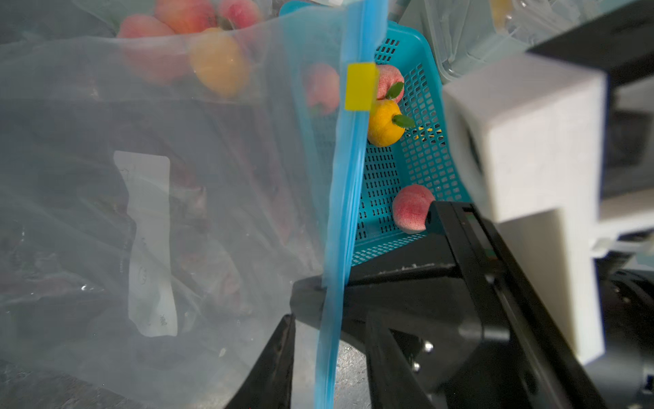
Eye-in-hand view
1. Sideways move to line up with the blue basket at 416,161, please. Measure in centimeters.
right by 16.1 cm
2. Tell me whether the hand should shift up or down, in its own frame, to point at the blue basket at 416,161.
down
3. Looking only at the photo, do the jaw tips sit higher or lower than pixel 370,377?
higher
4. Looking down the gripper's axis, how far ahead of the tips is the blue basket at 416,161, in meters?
about 0.345 m
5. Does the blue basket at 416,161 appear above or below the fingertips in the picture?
above
